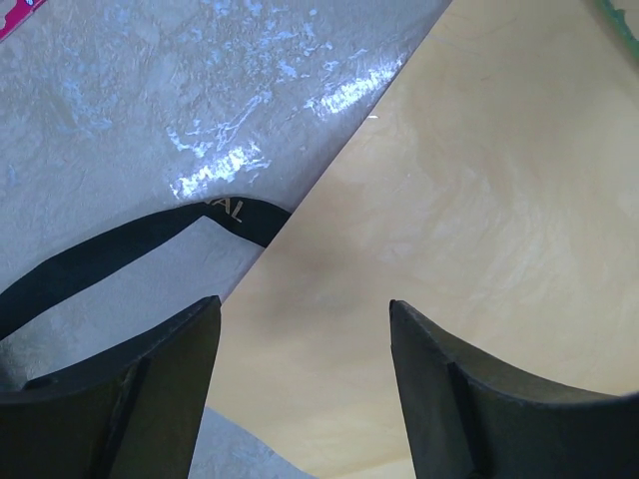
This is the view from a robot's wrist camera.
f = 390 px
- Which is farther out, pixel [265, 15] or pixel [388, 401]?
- pixel [388, 401]
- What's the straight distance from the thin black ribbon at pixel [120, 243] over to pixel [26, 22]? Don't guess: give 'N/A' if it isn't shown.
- approx. 11.0 cm
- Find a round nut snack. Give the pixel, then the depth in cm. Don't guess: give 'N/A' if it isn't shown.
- N/A
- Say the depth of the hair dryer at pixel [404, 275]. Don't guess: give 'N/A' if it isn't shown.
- N/A
